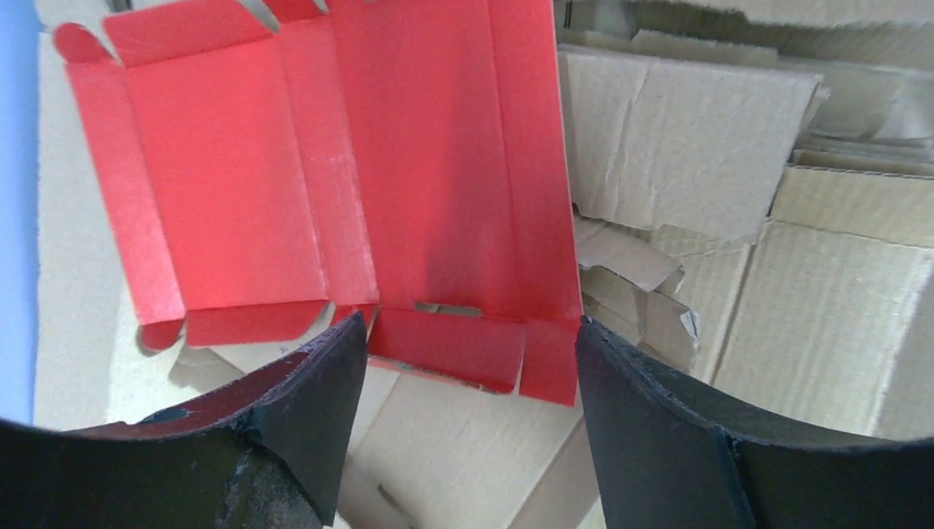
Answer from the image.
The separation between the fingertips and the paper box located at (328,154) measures 10.3 centimeters.
